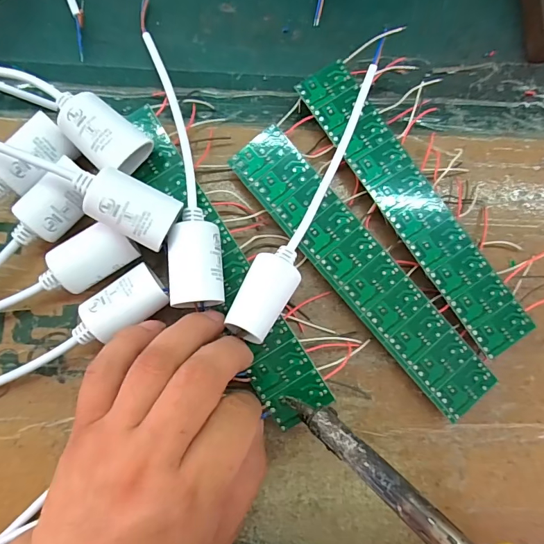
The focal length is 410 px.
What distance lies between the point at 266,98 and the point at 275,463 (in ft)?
0.758

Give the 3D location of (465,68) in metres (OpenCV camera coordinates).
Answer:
(0.136, -0.142, 0.284)

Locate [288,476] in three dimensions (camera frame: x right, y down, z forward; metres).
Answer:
(0.010, 0.119, 0.237)

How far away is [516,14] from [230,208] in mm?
248

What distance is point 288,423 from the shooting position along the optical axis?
0.228 meters

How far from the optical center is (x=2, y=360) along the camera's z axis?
23.4cm

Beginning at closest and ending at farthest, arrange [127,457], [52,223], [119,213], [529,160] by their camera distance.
[127,457] → [119,213] → [52,223] → [529,160]

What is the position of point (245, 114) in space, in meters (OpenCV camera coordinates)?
(-0.018, -0.104, 0.269)

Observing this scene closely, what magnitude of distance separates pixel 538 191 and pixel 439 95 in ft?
0.305

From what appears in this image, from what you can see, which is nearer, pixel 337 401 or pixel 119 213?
pixel 119 213

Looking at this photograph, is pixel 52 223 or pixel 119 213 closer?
pixel 119 213

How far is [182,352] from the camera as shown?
188 mm

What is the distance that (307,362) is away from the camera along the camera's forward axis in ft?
0.751

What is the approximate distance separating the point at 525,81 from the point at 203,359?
29.3 centimetres

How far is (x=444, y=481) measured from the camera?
0.245 metres

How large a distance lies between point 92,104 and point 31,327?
13.2 cm

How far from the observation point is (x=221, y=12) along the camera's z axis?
277 mm

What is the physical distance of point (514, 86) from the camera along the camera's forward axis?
0.943 ft

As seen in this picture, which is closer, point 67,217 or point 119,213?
point 119,213

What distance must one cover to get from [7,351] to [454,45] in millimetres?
353

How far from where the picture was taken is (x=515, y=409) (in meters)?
0.253

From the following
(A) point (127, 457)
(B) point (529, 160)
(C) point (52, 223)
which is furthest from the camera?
(B) point (529, 160)

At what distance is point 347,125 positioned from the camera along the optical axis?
0.827ft
